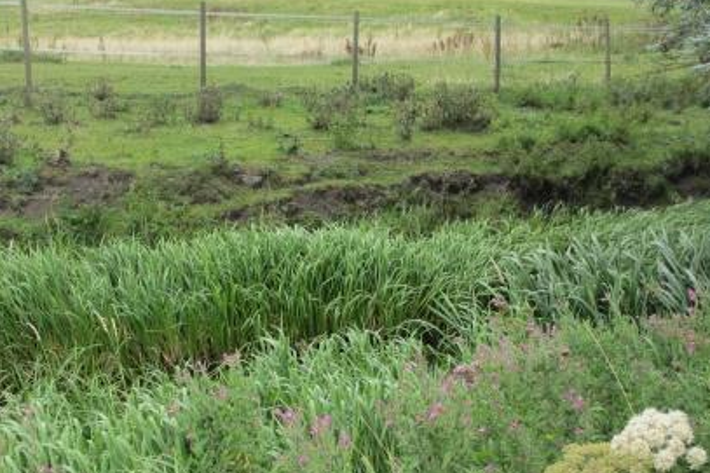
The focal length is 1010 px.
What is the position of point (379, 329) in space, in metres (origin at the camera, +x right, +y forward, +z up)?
(0.16, 6.68, -0.61)

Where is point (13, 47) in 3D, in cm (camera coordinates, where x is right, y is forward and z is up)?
(-879, 2582, 484)

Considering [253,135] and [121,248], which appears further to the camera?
[253,135]

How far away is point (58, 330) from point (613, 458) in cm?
465

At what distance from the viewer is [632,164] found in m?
10.6

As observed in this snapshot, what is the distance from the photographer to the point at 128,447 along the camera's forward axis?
4009 mm

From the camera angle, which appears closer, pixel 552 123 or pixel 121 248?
pixel 121 248

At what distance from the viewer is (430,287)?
22.5 ft

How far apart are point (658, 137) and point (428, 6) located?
1263 inches

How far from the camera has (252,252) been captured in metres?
6.87

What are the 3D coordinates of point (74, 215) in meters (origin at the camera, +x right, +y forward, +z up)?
(-2.42, 8.62, 0.18)

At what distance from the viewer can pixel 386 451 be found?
4.04 meters

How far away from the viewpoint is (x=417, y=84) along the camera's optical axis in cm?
1767

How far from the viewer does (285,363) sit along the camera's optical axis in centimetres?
551

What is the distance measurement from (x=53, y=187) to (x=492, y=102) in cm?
746

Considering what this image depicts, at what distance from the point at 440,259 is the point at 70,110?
8.21 metres

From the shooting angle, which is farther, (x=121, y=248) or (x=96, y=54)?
(x=96, y=54)

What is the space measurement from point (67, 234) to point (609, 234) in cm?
434

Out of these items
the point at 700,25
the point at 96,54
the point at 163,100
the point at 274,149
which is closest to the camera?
the point at 700,25

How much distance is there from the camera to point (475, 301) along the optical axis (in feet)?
21.0

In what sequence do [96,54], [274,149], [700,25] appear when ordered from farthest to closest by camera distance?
[96,54] > [274,149] > [700,25]

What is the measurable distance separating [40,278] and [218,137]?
5971mm

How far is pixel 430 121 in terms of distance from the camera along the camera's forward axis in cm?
1304
